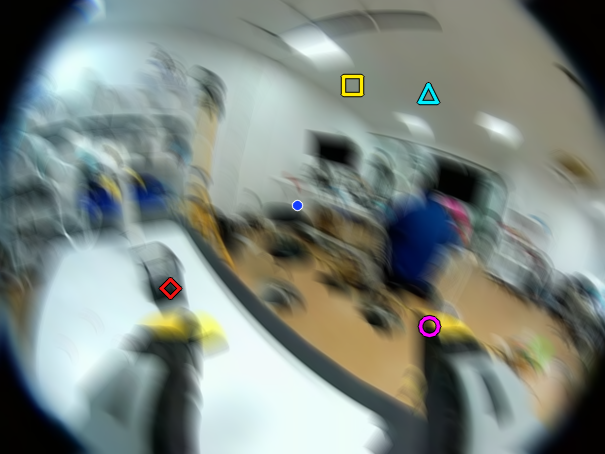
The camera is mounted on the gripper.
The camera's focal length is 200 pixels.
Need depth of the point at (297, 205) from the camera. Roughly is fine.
about 3.8 metres

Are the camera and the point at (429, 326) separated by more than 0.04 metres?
yes

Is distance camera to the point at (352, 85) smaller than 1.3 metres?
no

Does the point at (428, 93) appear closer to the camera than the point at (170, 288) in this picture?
no

